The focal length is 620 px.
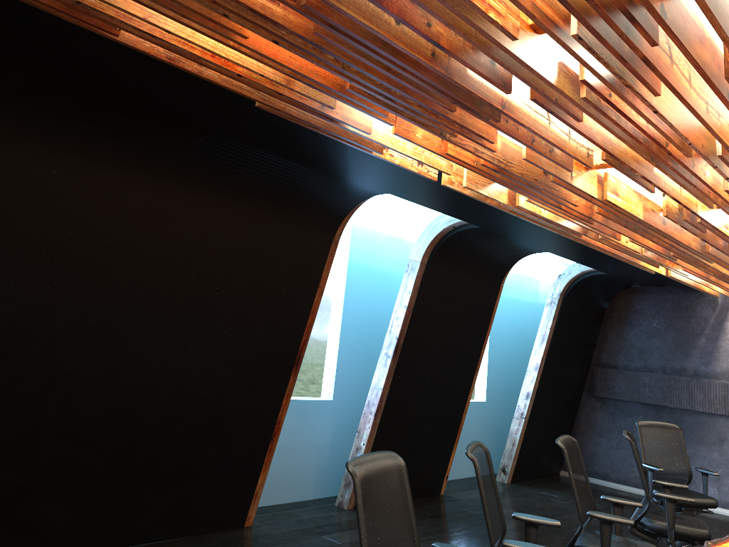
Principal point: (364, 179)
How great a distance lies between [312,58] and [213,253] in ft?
8.90

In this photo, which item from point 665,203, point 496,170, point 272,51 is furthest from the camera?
point 665,203

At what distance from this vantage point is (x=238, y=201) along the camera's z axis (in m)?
5.05

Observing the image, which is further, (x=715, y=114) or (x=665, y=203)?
(x=665, y=203)

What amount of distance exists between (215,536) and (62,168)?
136 inches

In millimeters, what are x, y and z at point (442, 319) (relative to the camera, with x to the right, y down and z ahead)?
(901, 1613, 7216)

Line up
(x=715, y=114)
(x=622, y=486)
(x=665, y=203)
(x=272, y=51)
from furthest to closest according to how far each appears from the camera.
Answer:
(x=622, y=486), (x=665, y=203), (x=715, y=114), (x=272, y=51)

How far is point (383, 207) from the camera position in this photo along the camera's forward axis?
27.1 feet

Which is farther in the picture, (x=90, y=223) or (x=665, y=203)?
(x=665, y=203)

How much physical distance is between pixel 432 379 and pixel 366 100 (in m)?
4.99

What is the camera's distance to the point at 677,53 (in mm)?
2653

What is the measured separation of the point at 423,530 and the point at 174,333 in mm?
3370

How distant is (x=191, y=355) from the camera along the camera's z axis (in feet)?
16.4

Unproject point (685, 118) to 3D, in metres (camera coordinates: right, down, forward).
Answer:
(1.62, -0.31, 3.15)

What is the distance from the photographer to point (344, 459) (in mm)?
7336

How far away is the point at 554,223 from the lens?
5444 millimetres

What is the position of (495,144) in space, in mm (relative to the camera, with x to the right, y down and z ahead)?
(767, -203, 3645)

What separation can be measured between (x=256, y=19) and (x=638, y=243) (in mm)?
4780

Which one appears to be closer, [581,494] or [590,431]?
[581,494]

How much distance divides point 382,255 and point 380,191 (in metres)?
2.82

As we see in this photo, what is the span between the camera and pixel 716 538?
23.6 feet

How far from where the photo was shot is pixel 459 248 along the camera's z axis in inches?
278

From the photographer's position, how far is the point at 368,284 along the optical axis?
7905mm
